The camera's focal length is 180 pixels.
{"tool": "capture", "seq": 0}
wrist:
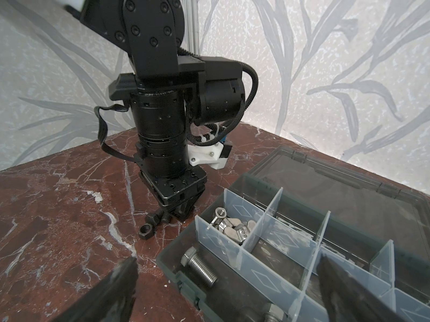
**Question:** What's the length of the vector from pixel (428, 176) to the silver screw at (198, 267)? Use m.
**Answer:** The distance is about 0.518 meters.

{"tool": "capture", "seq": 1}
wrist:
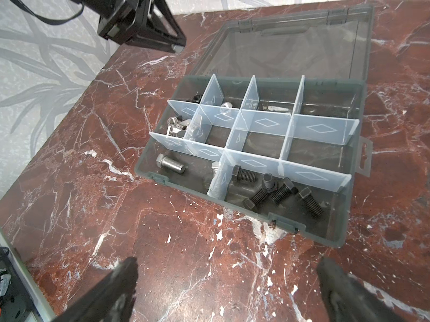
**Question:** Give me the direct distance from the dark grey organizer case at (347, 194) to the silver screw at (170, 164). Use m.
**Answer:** They're about 0.257 meters apart.

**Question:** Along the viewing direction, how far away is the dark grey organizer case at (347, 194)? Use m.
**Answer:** I'd say 0.179 meters.

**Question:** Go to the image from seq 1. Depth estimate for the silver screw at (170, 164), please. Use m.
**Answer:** The camera is 0.321 meters from the silver screw at (170, 164).

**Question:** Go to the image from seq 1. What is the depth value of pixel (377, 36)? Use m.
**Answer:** I'd estimate 0.292 meters.

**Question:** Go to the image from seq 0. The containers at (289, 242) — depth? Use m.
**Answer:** I'd estimate 0.242 meters.

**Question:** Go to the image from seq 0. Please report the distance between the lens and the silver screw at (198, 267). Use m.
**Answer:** Its depth is about 0.232 meters.

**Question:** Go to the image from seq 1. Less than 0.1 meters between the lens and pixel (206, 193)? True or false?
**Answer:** false

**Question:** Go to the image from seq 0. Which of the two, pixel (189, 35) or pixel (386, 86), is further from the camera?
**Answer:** Pixel (189, 35) is deeper.

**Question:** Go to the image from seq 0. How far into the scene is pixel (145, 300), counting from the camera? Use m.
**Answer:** 0.222 meters, roughly.

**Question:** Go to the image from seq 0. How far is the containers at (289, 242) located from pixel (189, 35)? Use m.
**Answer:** It comes to 0.710 meters.

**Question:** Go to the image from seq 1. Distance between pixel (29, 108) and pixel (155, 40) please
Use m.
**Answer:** About 0.553 meters, straight-line.

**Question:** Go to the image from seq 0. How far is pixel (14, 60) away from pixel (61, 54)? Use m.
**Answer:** ~0.087 meters

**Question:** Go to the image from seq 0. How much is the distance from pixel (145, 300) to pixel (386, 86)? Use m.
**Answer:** About 0.568 meters.

